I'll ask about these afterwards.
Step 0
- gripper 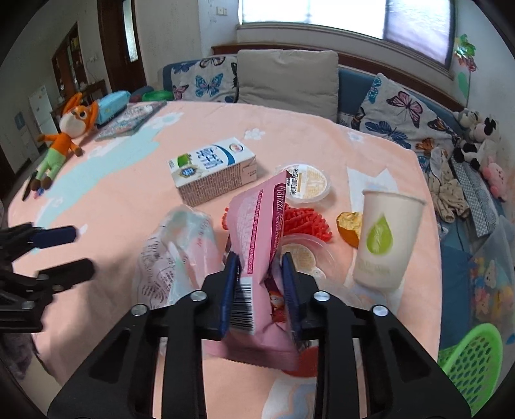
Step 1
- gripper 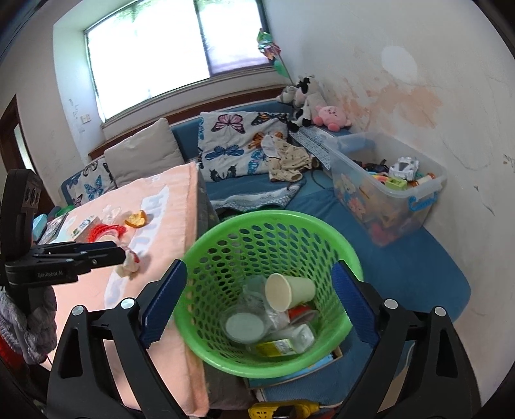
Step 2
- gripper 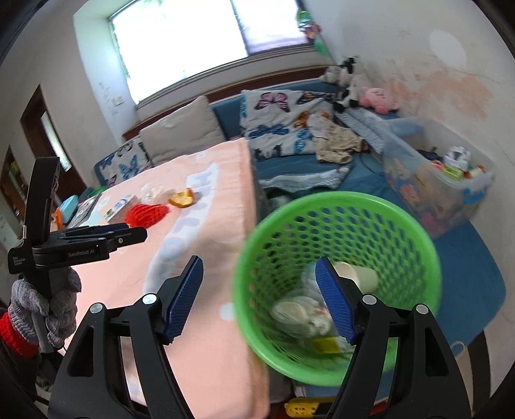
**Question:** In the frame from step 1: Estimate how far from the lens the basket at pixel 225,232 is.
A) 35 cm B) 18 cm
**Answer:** A) 35 cm

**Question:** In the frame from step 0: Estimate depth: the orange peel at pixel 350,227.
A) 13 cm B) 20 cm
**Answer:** B) 20 cm

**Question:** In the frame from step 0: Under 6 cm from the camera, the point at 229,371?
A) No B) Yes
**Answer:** A) No

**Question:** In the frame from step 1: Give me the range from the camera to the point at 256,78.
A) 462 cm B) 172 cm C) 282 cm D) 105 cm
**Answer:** B) 172 cm

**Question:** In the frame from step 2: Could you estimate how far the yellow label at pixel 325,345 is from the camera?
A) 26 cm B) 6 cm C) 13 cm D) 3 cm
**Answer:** A) 26 cm

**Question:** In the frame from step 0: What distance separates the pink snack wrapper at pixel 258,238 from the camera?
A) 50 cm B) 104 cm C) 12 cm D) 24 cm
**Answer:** C) 12 cm

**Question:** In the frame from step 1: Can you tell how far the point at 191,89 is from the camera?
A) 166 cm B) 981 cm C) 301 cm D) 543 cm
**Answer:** A) 166 cm

